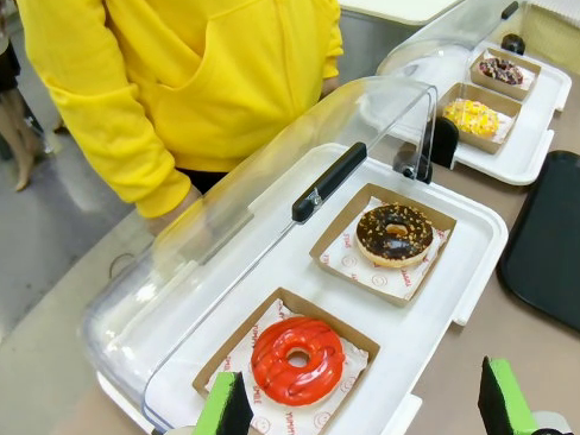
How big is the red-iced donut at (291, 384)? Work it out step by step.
True size ≈ 8.9 cm
Opposite edges: (253, 372), (341, 350)
Apparent size = √((341 − 253)² + (372 − 350)²) = 91 px
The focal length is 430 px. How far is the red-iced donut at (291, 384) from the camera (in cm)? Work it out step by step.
Distance from the camera = focal length × true size / apparent size = 430 × 8.9 / 91 = 42.1 cm
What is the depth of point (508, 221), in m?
0.567
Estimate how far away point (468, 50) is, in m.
0.519
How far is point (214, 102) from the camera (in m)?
0.527
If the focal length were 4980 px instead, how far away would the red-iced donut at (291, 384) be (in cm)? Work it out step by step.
Distance from the camera = focal length × true size / apparent size = 4980 × 8.9 / 91 = 487.1 cm
